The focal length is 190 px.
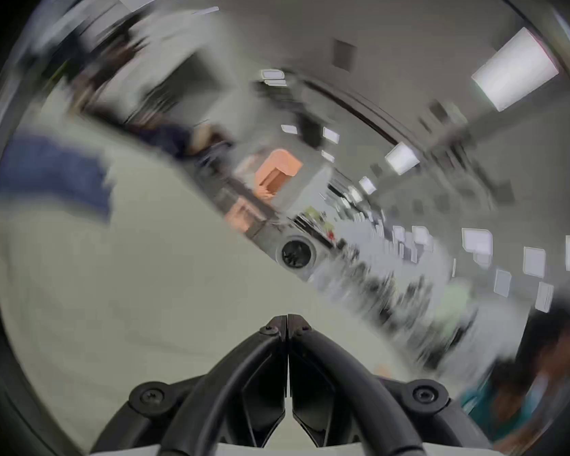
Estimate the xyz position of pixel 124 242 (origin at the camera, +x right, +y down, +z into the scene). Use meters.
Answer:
(-0.453, 0.038, 0.426)

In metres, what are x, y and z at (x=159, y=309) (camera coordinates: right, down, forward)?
(-0.282, 0.179, 0.348)

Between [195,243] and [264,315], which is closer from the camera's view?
[264,315]

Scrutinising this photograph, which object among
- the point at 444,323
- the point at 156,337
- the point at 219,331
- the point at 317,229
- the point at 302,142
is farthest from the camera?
the point at 302,142

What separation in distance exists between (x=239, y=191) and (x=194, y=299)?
196.3 cm

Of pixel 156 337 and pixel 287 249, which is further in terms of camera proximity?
pixel 287 249

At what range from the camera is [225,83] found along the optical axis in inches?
176.15

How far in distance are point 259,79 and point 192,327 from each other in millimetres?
7408

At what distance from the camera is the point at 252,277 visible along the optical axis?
2.537 ft

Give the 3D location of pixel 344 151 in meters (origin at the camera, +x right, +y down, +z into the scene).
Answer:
(2.521, -3.281, 7.595)

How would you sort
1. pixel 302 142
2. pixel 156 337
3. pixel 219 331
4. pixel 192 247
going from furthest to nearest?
pixel 302 142, pixel 192 247, pixel 219 331, pixel 156 337

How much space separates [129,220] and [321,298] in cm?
98.2

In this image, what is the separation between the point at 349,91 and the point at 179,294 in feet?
24.143

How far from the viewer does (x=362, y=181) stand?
24.780 feet

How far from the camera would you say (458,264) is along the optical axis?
5410mm

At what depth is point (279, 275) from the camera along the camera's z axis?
97.2cm

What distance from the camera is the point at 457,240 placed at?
17.974 ft

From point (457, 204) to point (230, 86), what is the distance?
900.0cm

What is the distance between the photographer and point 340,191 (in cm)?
779.6

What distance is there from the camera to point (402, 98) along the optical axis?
4.068m

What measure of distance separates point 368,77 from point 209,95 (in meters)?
4.751

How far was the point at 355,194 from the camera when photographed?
7.639 metres

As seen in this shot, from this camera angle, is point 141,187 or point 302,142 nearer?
point 141,187
